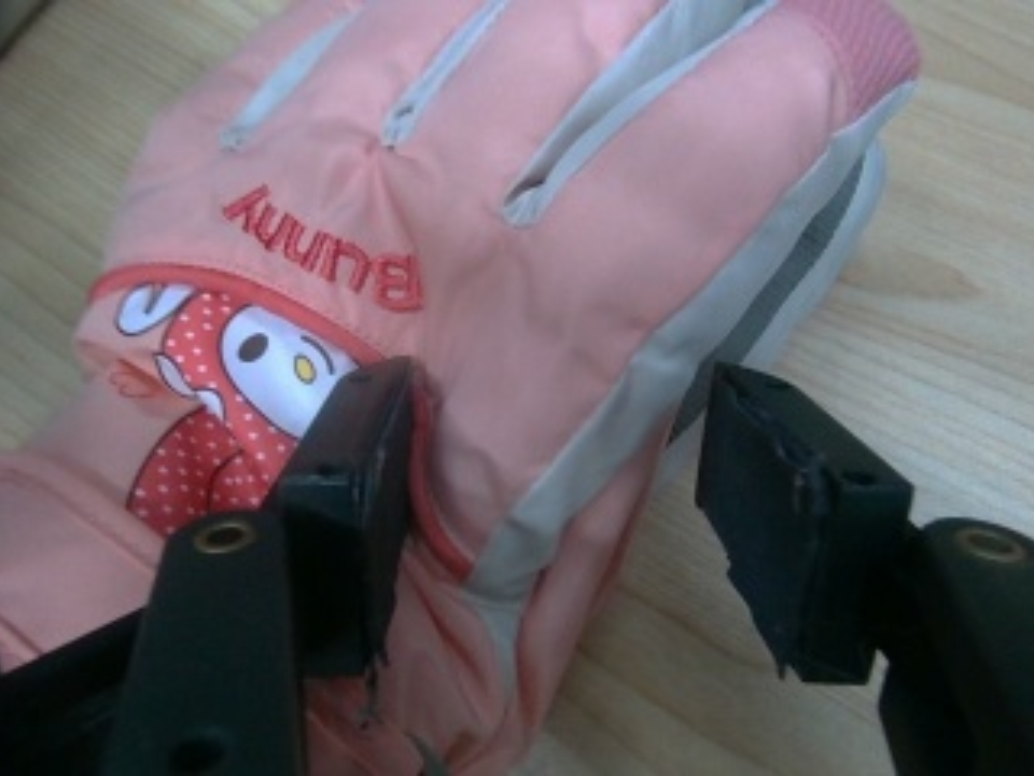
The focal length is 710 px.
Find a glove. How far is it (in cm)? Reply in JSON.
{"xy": [531, 192], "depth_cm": 7.9}
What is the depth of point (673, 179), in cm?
8.5
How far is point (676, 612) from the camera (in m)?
0.141
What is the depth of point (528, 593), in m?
0.087
